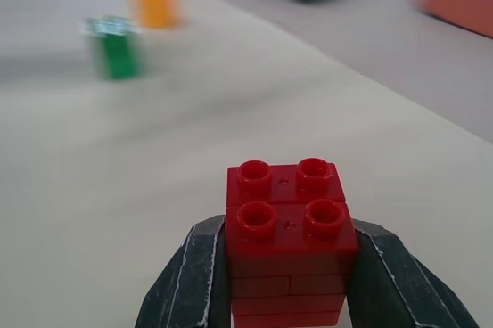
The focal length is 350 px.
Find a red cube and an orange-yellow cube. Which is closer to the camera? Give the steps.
Red cube: pixel (288, 242), depth ≈ 7.9 cm
Orange-yellow cube: pixel (156, 2), depth ≈ 35.1 cm
Comparison: 7.9 < 35.1
Closer to the camera: red cube
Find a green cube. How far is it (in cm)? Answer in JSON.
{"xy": [116, 52], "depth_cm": 27.2}
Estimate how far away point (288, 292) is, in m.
0.088
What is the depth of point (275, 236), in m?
0.080
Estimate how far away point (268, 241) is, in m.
0.079
